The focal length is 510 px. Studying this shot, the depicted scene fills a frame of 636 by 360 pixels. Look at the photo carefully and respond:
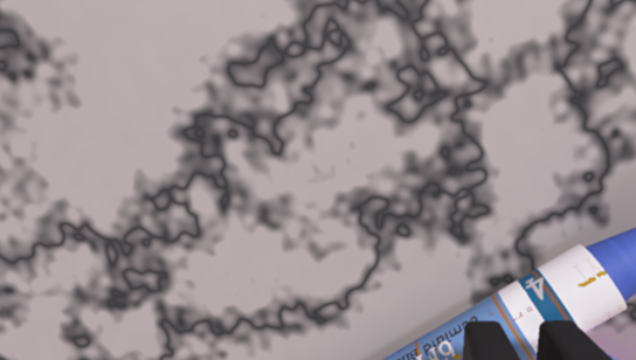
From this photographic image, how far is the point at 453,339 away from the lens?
0.114 m

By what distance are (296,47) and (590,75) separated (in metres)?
0.066

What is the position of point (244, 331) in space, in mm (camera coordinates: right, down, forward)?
(-18, 38, 131)

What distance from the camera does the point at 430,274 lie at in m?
0.123

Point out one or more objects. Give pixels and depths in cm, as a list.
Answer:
- marker (520,310): 10.9 cm

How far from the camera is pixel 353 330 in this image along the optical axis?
129 mm

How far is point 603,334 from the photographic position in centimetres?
12.4

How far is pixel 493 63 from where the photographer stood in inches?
4.30

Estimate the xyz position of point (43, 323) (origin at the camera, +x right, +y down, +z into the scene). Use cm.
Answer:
(-6.8, 3.6, 13.4)

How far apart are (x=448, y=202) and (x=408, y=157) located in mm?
15

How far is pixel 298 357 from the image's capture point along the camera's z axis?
13.2 centimetres

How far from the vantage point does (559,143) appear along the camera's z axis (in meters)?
0.113

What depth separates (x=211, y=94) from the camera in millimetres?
116
